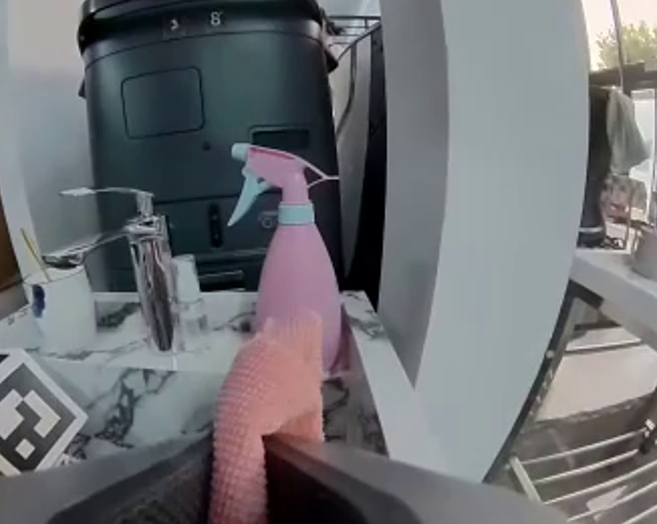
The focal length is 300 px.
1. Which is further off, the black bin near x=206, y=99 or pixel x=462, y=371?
the black bin near x=206, y=99
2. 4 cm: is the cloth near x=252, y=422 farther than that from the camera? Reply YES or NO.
YES
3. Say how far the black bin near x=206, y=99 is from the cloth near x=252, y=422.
57.8 cm
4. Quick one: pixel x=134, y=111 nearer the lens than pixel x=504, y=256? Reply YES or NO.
NO
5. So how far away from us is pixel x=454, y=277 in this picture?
37.1 cm
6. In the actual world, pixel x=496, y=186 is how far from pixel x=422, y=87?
14.9 cm
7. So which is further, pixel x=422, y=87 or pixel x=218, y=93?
pixel x=218, y=93
